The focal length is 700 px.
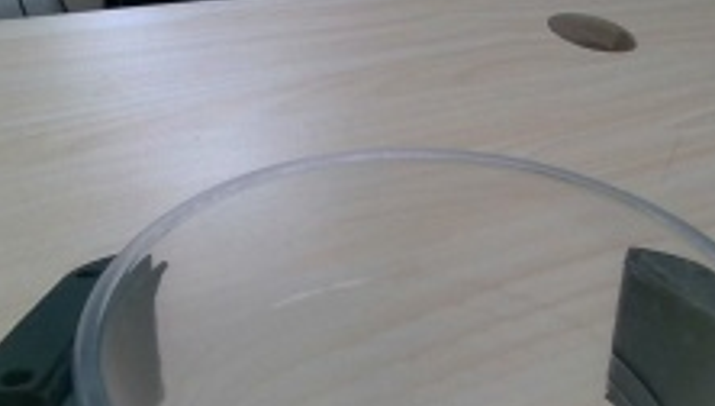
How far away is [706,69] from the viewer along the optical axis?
15.18 inches

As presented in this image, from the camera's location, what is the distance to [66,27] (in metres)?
0.319

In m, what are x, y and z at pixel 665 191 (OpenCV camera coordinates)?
(0.120, -0.004, 0.282)

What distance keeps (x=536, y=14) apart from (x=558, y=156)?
0.151 m

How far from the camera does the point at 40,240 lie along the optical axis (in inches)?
8.19

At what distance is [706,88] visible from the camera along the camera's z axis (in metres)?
0.366

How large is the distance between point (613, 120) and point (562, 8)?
12.9 centimetres

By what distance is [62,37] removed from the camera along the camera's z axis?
0.313 m

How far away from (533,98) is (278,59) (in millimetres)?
117

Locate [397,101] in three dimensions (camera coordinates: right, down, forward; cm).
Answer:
(1.7, -4.3, 30.8)

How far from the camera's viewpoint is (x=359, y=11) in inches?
14.99

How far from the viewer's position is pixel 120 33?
0.323 meters

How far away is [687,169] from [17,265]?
25.8cm

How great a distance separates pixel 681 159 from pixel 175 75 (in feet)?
0.710

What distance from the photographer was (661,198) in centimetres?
27.9

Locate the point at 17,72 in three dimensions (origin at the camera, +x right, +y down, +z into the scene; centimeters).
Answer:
(-14.0, -5.4, 28.3)

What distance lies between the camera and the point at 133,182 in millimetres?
237

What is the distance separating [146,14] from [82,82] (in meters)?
0.073
